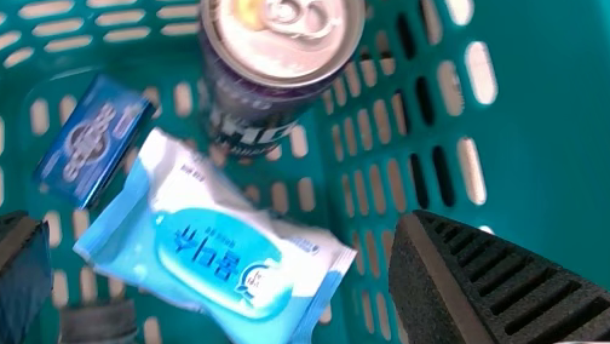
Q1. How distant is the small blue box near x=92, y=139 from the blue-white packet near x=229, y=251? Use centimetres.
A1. 10.6 centimetres

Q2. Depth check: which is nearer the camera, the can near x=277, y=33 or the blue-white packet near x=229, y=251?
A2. the can

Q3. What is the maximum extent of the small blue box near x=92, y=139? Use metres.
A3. 0.076 metres

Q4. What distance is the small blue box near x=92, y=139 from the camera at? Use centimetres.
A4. 27.6 centimetres

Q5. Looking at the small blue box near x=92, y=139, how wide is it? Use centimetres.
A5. 3.9 centimetres

